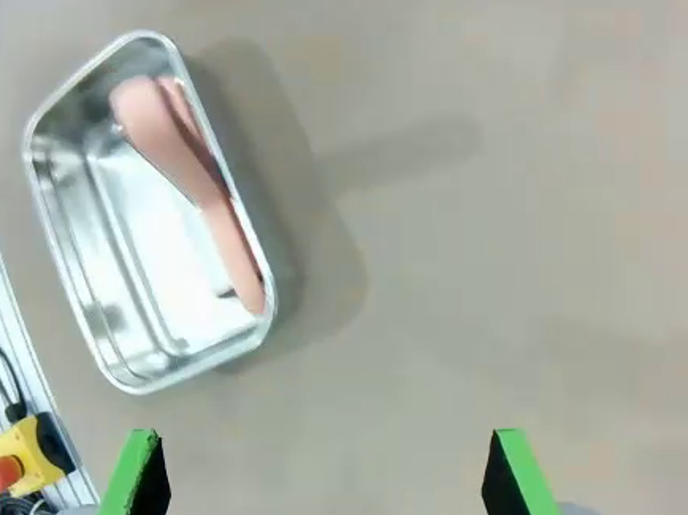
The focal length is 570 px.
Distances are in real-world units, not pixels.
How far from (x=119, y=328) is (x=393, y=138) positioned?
7.76 inches

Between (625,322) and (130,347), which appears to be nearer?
(625,322)

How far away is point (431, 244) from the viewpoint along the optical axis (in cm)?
30.2

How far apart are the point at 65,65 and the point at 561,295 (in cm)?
36.7

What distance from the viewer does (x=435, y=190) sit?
11.80 inches

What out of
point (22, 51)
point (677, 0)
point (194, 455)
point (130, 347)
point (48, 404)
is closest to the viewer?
point (677, 0)

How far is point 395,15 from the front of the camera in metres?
0.30

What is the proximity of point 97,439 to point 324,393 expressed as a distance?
0.19 m

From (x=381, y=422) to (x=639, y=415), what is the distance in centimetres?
14.5

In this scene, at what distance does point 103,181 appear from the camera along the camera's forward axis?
14.24 inches

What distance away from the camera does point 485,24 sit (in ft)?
0.94

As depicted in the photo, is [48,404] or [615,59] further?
[48,404]

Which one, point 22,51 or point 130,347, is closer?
point 130,347

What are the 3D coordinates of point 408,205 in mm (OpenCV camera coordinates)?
(34, -28, 305)

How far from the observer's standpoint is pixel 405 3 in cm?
29.8

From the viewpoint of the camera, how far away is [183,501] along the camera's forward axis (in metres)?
0.36

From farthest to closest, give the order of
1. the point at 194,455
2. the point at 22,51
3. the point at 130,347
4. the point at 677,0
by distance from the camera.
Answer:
the point at 22,51
the point at 194,455
the point at 130,347
the point at 677,0

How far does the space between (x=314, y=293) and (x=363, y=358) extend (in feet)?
0.15

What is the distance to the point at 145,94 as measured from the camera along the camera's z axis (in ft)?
0.55

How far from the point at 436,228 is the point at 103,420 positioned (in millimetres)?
272

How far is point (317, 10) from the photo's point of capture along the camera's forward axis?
12.35 inches

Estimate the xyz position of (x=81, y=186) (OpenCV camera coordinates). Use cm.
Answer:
(-17.2, -4.9, 35.1)

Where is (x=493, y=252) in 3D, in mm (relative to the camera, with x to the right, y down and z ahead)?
(78, -3, 292)
